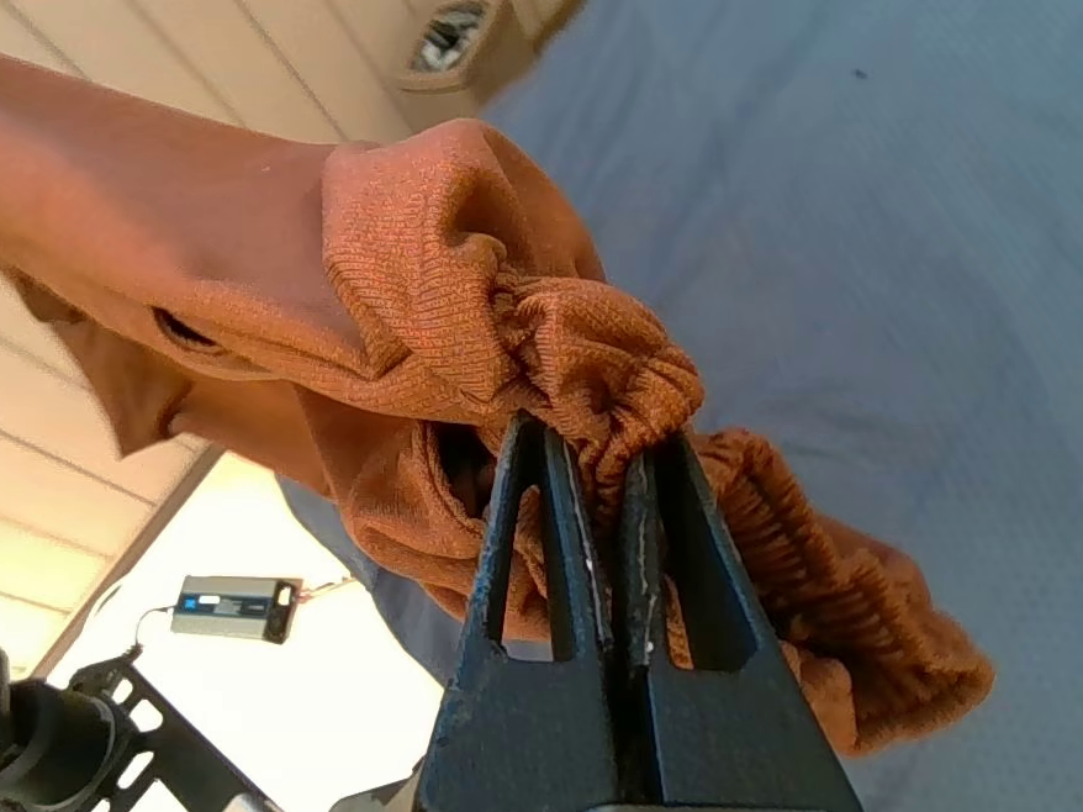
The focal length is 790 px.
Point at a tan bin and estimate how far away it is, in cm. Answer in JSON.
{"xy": [449, 94], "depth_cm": 145.2}
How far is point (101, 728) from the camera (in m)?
0.67
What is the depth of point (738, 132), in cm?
63.8
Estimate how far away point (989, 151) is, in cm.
53.8
